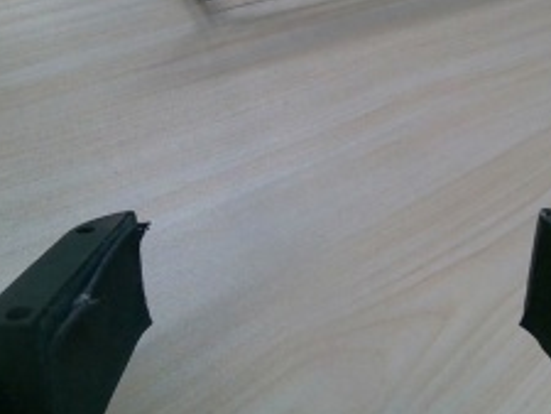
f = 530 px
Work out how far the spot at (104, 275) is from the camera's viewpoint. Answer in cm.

8.2 centimetres

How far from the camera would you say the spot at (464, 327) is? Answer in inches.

7.0 inches

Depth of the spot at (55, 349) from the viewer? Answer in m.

0.067 metres

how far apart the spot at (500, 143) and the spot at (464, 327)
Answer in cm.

8.4 centimetres

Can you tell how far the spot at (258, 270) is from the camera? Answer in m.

0.163 metres

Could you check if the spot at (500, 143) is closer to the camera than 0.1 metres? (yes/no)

No

